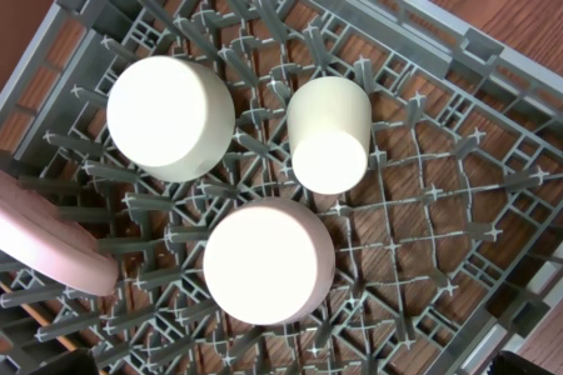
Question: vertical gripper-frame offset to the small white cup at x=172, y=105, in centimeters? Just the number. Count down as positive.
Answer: -1.8

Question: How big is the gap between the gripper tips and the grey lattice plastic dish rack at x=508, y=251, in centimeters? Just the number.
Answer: 34.2

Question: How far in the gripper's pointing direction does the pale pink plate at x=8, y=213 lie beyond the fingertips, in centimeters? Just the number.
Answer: 18.1

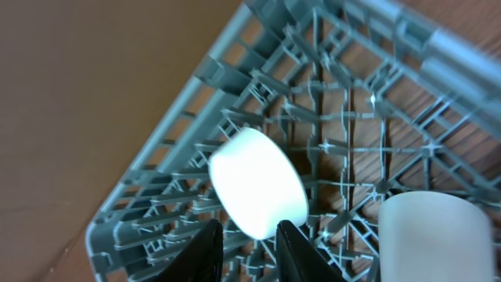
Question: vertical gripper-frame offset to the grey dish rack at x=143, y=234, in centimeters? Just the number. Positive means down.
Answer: +25.5

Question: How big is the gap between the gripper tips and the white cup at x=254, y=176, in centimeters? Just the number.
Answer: 15.2

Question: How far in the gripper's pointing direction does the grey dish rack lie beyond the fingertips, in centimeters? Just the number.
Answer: 25.2

